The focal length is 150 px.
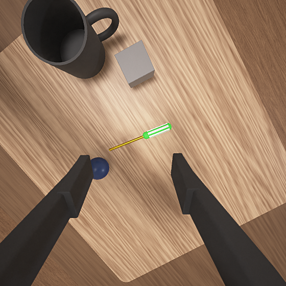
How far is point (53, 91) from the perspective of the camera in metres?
0.258

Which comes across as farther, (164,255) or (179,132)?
(164,255)

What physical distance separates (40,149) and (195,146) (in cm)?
29.2

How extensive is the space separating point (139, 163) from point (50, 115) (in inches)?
7.20

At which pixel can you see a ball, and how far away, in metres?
[99, 168], 0.248 metres

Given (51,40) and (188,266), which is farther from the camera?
(188,266)

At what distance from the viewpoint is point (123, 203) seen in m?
0.303

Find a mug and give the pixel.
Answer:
(65, 35)

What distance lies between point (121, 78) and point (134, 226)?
0.293 m

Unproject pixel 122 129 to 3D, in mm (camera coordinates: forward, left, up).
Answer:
(270, 38, 26)

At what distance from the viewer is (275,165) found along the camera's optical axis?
0.281 m

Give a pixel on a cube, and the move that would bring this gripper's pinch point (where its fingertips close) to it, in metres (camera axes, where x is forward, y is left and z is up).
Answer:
(135, 64), offset (0.071, 0.000, 0.131)

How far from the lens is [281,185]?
0.950 ft

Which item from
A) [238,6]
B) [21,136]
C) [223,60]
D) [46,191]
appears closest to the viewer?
[223,60]

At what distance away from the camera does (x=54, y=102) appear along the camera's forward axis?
0.261 metres

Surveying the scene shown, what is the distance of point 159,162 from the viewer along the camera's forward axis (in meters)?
0.283

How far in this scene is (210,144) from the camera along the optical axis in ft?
0.899

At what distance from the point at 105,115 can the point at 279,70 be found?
130.6 centimetres

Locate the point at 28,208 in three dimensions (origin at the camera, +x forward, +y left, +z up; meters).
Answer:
(0.311, 0.241, -0.138)

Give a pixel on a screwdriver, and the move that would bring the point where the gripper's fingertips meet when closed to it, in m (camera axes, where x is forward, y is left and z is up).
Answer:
[147, 134], offset (0.122, -0.018, 0.035)

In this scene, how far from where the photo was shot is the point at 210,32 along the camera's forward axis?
0.235 metres
